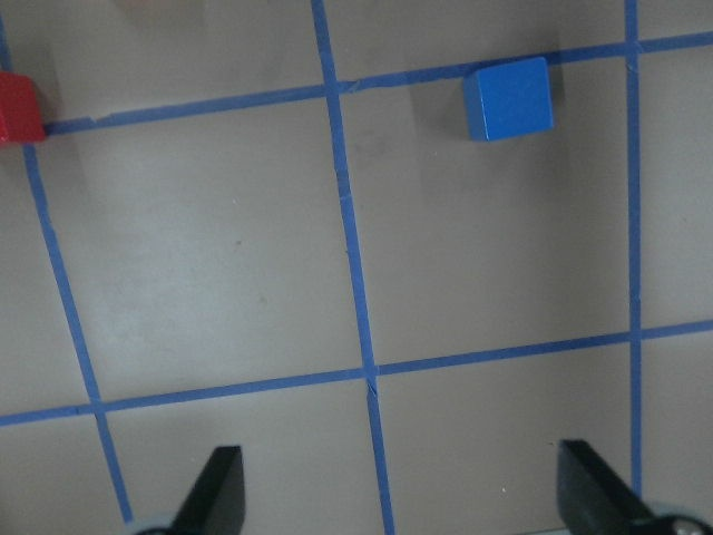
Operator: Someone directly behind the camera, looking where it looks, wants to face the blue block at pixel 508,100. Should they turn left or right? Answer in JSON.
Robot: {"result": "right"}
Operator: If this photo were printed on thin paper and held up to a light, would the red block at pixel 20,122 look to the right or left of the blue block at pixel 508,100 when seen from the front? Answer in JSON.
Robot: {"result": "left"}
